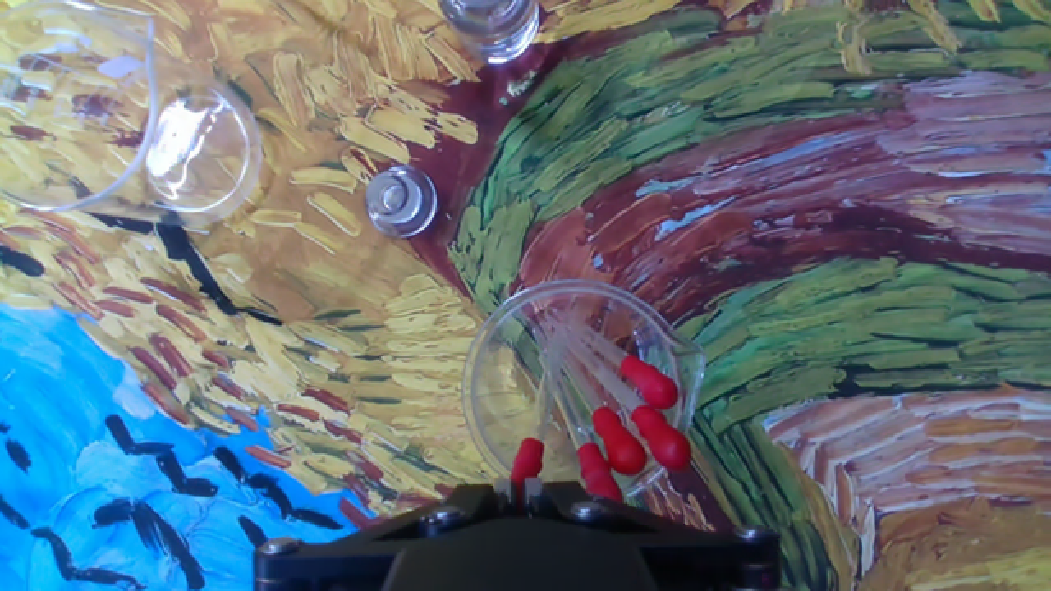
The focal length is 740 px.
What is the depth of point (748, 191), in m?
0.377
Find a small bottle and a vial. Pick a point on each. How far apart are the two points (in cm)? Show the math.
Small bottle: at (504, 41), depth ≈ 35.6 cm
Vial: at (399, 194), depth ≈ 38.7 cm
Difference across the image ≈ 8.9 cm
Depth difference = 38.7 - 35.6 = 3.1 cm
Straight-line distance = √(difference across the image² + depth difference²) = √(8.9² + 3.1²) = 9.4 cm
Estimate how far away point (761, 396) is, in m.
0.376
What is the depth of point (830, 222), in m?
0.374
